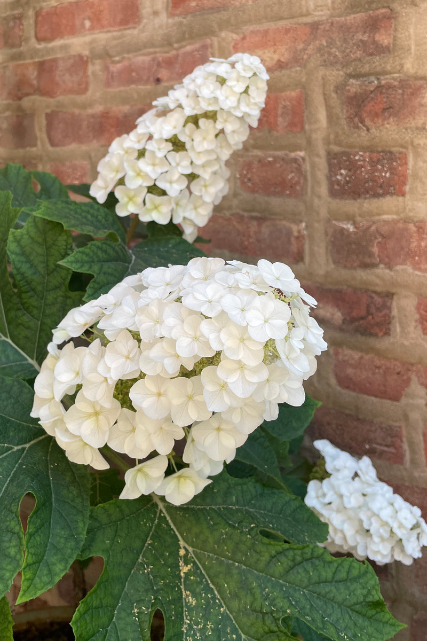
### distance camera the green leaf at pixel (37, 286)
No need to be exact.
70 centimeters

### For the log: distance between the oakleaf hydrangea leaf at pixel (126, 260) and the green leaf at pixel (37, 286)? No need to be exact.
8 centimeters

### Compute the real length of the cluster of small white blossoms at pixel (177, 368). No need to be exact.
20 centimeters

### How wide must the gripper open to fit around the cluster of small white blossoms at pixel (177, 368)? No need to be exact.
14 centimeters

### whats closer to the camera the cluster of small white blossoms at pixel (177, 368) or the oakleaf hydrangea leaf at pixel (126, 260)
the cluster of small white blossoms

